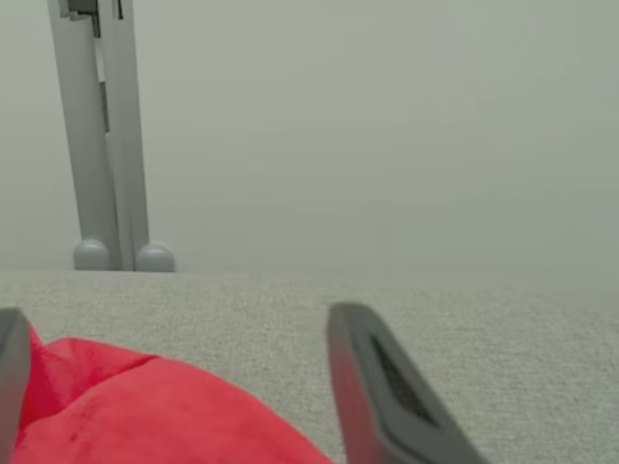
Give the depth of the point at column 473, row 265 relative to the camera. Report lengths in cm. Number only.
77.2
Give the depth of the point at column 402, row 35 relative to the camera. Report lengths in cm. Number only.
67.6
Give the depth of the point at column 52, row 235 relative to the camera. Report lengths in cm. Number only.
76.4
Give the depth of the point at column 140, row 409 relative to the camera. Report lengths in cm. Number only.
21.5
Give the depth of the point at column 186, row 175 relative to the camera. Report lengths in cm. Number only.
72.9
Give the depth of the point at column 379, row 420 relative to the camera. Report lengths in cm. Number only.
9.0
